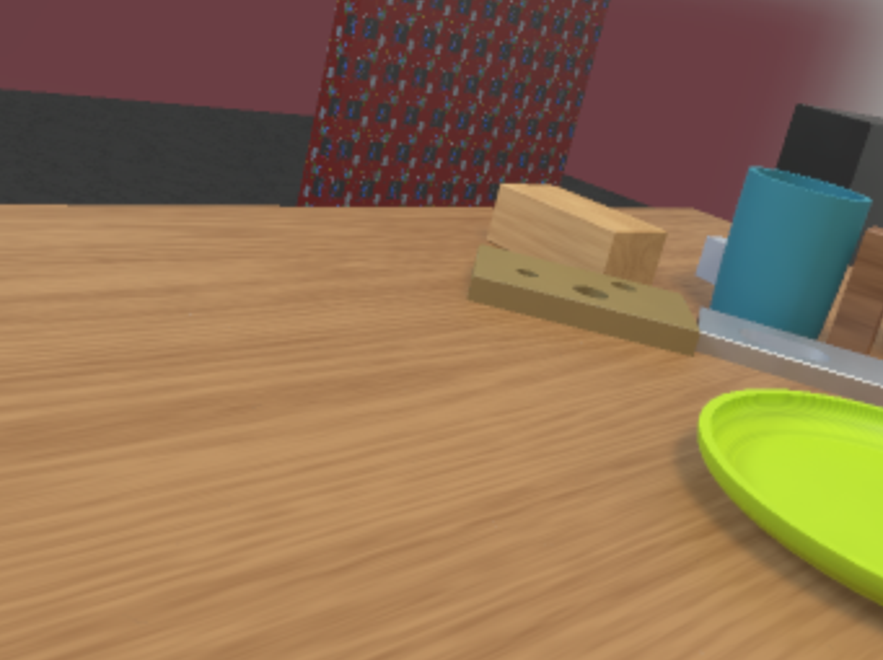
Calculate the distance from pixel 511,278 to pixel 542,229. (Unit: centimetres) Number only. 10.4
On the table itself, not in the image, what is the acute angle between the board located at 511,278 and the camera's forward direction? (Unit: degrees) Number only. 90
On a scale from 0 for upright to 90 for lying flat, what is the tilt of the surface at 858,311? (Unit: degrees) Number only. 0
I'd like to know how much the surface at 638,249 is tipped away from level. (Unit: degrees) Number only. 90
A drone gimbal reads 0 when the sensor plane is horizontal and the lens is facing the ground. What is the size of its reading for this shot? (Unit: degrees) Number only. 71
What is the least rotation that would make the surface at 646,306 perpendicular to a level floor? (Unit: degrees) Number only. 88
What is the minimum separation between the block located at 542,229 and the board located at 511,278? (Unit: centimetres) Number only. 0.5
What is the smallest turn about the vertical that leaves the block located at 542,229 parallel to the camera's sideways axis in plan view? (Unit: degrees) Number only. 48
